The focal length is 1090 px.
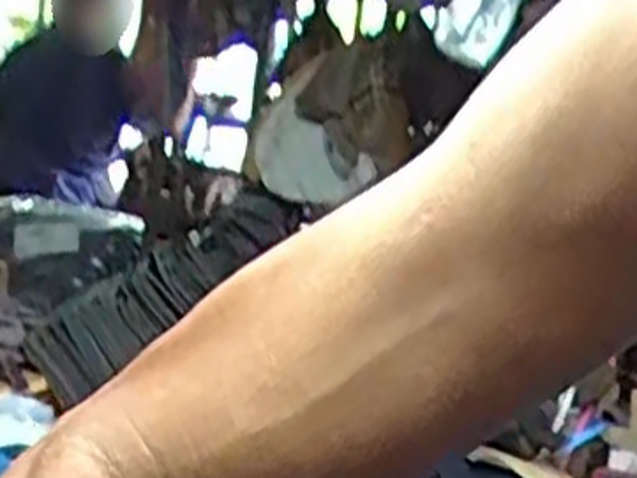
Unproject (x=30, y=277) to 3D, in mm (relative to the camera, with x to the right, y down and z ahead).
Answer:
(-430, 58, 1621)

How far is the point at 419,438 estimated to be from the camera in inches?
11.63

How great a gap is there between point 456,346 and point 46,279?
1441 millimetres

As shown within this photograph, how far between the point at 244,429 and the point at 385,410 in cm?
4.0

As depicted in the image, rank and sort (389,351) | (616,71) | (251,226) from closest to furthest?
(616,71) < (389,351) < (251,226)

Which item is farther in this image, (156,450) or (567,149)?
(156,450)

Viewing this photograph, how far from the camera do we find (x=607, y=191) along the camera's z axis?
26.6 centimetres

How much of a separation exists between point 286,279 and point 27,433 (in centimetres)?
98.7

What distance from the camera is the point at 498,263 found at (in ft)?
0.922

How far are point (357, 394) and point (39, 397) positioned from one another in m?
1.074

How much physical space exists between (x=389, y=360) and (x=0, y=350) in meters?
1.096

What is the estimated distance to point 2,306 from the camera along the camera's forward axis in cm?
144.8

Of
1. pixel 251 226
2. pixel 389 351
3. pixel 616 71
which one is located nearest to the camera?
pixel 616 71

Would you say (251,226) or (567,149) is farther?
(251,226)

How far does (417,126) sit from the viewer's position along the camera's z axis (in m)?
1.902

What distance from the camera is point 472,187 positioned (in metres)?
0.283

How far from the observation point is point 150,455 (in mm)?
315

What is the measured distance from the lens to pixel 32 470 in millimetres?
324

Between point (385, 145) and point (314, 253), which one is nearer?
point (314, 253)

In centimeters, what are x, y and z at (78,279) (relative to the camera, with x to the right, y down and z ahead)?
(-38.5, 6.5, 174.0)

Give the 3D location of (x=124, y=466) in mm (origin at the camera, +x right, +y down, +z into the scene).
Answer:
(-56, 66, 314)

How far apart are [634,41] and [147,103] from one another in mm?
1800

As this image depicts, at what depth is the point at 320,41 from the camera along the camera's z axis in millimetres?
1860
